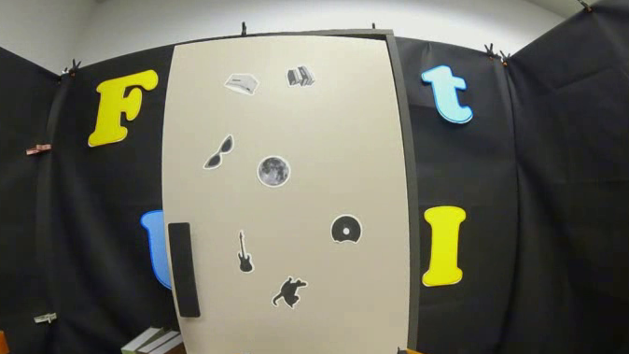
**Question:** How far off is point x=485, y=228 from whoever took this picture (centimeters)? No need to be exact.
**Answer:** Its depth is about 95 centimeters.

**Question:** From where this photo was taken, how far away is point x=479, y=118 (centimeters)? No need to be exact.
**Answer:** I'd say 100 centimeters.

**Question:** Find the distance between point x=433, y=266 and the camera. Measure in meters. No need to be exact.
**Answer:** Somewhere near 0.92 meters.

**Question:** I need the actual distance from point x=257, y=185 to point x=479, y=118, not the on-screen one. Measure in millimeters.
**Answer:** Roughly 959 millimeters.

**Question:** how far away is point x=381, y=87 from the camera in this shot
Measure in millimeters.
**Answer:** I'd say 446 millimeters.

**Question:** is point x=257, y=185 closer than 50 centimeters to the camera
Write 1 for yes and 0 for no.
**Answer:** 1

